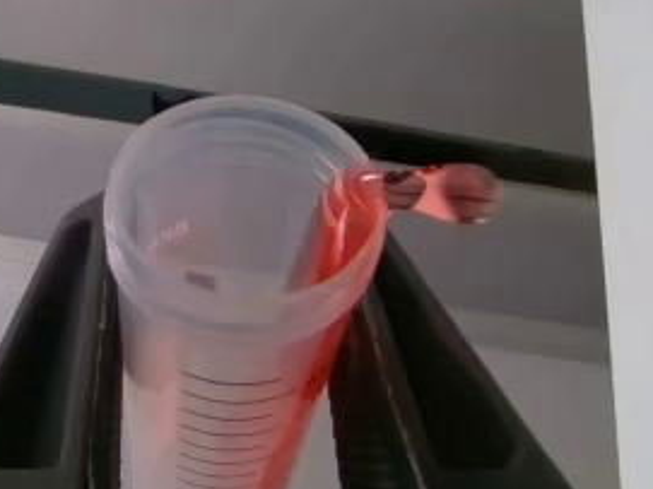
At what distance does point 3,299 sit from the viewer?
0.850 metres

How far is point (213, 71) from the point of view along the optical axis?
1525 millimetres

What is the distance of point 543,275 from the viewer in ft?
3.866

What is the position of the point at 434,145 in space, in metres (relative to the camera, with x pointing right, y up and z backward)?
(0.206, 0.198, -1.656)

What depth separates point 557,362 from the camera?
93.5cm

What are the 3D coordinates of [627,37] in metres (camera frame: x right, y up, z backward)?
(0.135, 0.096, -0.402)

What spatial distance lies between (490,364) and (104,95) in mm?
983

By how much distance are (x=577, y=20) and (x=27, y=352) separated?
1745 mm

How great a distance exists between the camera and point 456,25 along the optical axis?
5.379 ft

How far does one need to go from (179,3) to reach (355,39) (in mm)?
354

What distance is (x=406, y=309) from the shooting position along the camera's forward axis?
10.3cm

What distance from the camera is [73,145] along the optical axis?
1088mm

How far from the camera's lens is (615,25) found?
41.4 cm

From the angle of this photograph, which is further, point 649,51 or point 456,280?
point 456,280

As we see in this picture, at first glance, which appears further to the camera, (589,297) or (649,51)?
(589,297)

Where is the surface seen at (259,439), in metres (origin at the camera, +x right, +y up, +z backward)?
(-0.010, -0.028, -0.112)

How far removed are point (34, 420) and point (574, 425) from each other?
37.56 inches

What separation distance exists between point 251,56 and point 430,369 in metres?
1.506

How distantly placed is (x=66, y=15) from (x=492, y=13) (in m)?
0.847

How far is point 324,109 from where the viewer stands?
154.8 cm
